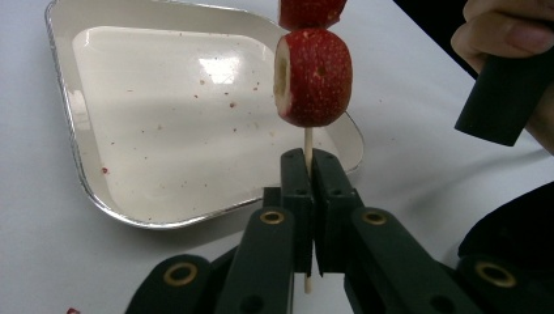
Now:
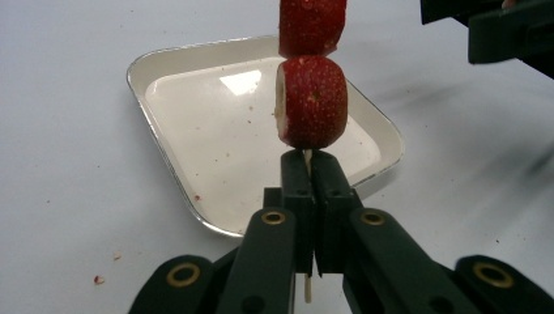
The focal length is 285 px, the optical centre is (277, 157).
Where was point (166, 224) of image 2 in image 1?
[53, 196]
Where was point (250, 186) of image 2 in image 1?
[178, 167]
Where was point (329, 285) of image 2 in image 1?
hidden
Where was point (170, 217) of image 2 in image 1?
[61, 189]
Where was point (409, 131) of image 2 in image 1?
[374, 140]
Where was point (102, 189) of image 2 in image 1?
out of view
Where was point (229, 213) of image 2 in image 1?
[141, 195]
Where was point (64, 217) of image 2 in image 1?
out of view
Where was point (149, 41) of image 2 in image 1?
out of view
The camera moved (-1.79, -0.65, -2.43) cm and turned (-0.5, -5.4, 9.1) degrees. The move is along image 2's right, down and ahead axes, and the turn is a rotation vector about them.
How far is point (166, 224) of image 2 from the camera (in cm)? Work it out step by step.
In image 1: (53, 196)
Lens distortion: small
With the camera's turn undone = (53, 196) rotated by (0.5, 5.4, -9.1) degrees = (102, 222)
Disparity in x = 102 − 166 = -64 px
Pixels from centre = 102 − 277 = -175 px
Depth = (focal length × move right − pixels from centre × move ahead) ÷ disparity = (285 × (-1.79) − (-175) × (-2.43)) ÷ (-64) = (-510.15 − 425.25) ÷ (-64) = -935.4 ÷ (-64) = 14.6 cm
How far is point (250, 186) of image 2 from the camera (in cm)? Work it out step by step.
In image 1: (178, 167)
Lens distortion: small
With the camera's turn undone = (178, 167) rotated by (0.5, 5.4, -9.1) degrees = (210, 177)
Disparity in x = 210 − 250 = -40 px
Pixels from centre = 210 − 277 = -67 px
Depth = (focal length × move right − pixels from centre × move ahead) ÷ disparity = (285 × (-1.79) − (-67) × (-2.43)) ÷ (-40) = (-510.15 − 162.81) ÷ (-40) = -672.96 ÷ (-40) = 16.8 cm
